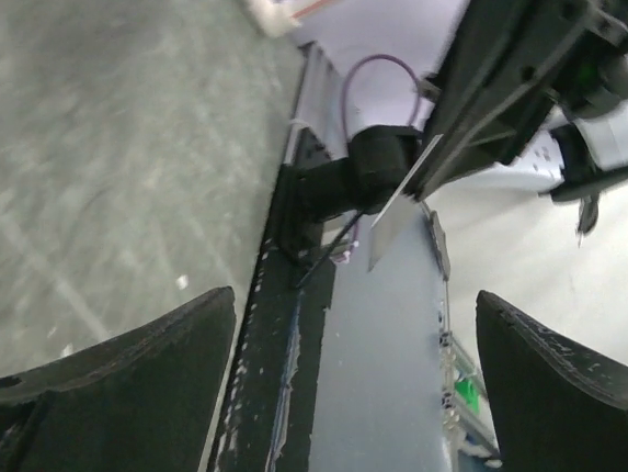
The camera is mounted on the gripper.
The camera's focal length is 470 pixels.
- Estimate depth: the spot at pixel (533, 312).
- Approx. 175.3 centimeters.
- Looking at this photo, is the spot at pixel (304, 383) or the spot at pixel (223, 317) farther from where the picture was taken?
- The spot at pixel (304, 383).
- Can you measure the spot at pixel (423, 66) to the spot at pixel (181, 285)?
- Approx. 54.4 centimeters.
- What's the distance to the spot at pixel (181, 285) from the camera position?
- Approx. 39.3 centimeters.
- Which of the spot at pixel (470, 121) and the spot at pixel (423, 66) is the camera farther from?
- The spot at pixel (423, 66).
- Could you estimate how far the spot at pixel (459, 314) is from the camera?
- Approx. 181.8 centimeters.
